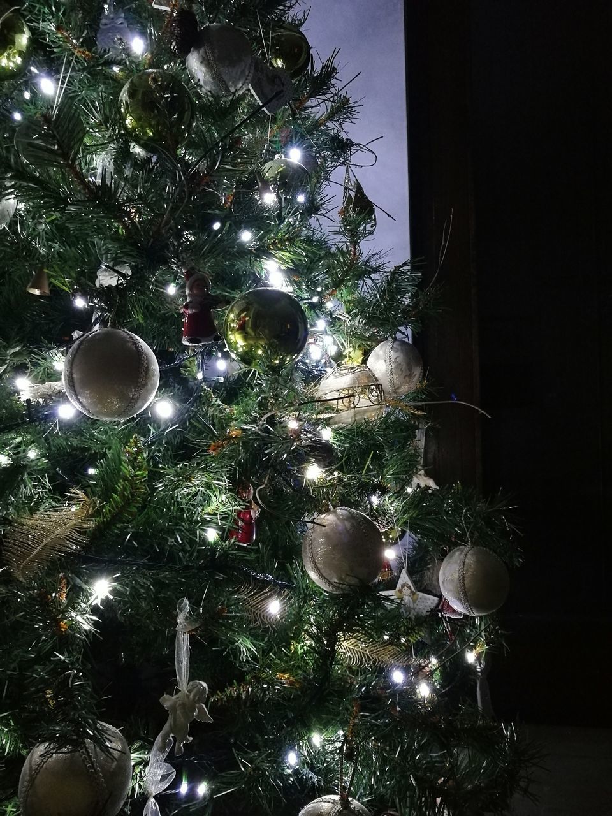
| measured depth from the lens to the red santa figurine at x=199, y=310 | 0.630 metres. |
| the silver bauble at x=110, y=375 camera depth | 0.556 metres. |
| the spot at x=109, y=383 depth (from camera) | 0.556 metres. |
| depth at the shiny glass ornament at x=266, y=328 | 0.609 metres. |
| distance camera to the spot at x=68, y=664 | 0.484 metres. |
